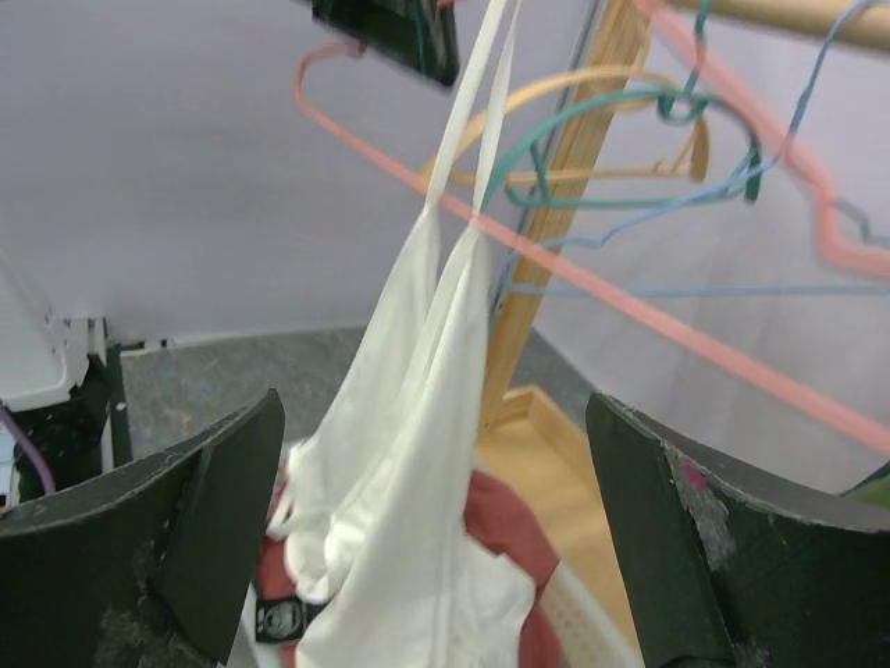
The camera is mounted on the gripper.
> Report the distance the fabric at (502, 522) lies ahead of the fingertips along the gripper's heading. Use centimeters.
10.6 cm
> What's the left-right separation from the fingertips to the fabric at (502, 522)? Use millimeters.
right by 56 mm
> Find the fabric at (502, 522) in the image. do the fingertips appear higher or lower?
higher
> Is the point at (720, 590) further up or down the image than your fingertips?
down
